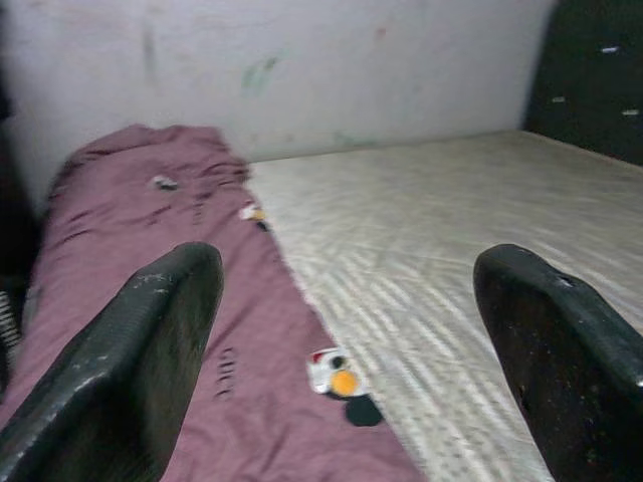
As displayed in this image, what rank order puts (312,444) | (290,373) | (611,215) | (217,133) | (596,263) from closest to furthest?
(312,444) → (290,373) → (596,263) → (611,215) → (217,133)

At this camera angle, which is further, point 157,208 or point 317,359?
point 157,208

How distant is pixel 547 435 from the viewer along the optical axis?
0.240 ft

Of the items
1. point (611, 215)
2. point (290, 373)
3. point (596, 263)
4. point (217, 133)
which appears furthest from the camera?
point (217, 133)

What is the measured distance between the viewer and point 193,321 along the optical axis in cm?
8.4

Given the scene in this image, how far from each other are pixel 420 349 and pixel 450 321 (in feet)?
0.29

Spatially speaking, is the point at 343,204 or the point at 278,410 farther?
the point at 343,204

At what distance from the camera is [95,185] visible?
0.97 metres

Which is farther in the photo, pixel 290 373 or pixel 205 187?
pixel 205 187

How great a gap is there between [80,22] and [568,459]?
1.29 meters

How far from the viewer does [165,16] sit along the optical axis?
1080mm

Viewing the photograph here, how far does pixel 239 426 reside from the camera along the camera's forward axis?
1.562 ft

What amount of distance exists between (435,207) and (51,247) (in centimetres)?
87.5

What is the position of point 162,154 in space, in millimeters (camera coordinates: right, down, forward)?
(-435, -232, 1092)

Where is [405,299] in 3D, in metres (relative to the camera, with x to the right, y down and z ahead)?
(0.142, 0.104, 0.715)

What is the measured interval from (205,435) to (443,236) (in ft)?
2.11

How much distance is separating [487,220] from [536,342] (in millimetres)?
976

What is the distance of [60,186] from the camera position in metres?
1.05

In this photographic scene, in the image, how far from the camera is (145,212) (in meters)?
0.91

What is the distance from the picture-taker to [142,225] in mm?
880

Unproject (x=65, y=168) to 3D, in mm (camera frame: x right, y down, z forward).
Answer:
(-691, -194, 1085)

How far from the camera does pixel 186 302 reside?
78 millimetres

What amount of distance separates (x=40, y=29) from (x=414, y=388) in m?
1.17
